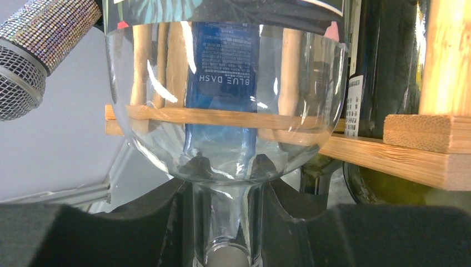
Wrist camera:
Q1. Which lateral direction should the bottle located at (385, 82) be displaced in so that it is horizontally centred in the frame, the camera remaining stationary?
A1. Left

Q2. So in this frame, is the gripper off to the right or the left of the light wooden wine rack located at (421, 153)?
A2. Left

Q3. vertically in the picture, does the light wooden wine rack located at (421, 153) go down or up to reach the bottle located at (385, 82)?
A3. Up

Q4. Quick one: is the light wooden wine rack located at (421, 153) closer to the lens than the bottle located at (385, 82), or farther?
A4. Closer

